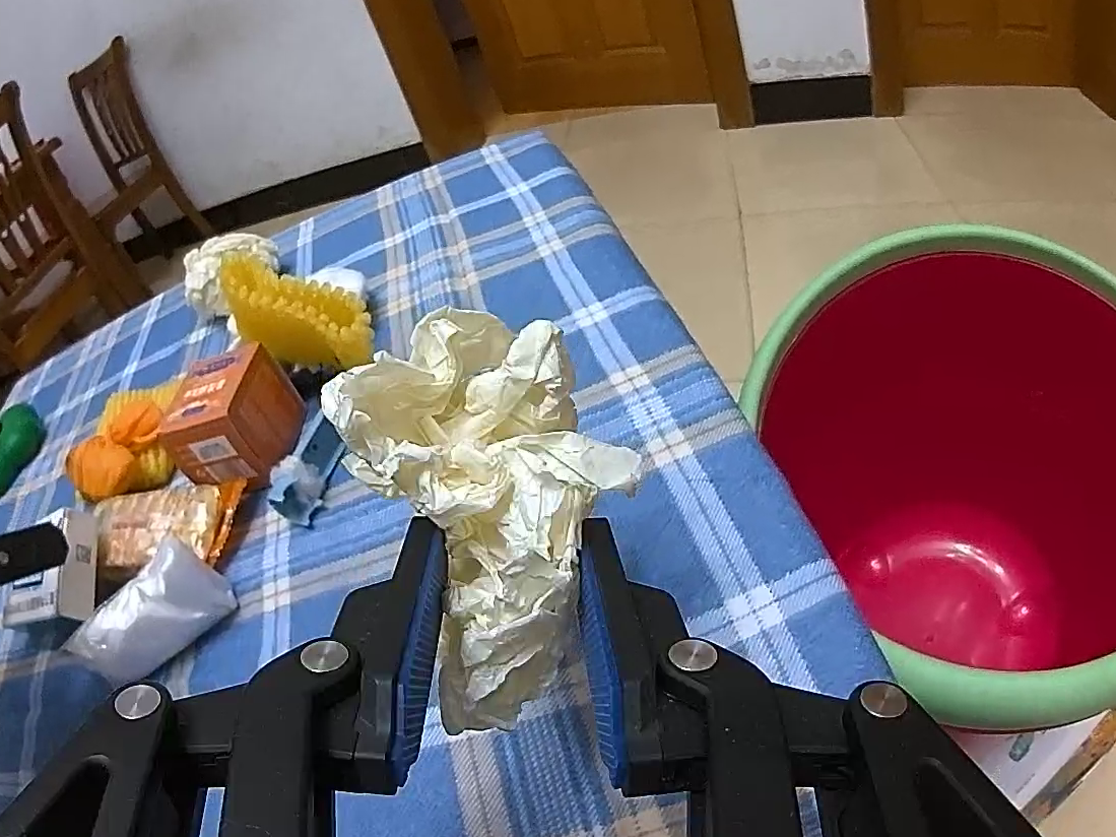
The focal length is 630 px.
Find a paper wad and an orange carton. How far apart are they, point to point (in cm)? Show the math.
Paper wad: at (464, 429), depth ≈ 11.7 cm
Orange carton: at (233, 419), depth ≈ 23.1 cm
Offset across the image ≈ 10.3 cm
Depth offset = 23.1 - 11.7 = 11.4 cm
Straight-line distance = √(offset across the image² + depth offset²) = √(10.3² + 11.4²) = 15.4 cm
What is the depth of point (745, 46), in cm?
141.0
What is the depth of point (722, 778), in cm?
5.4
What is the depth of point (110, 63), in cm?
167.1
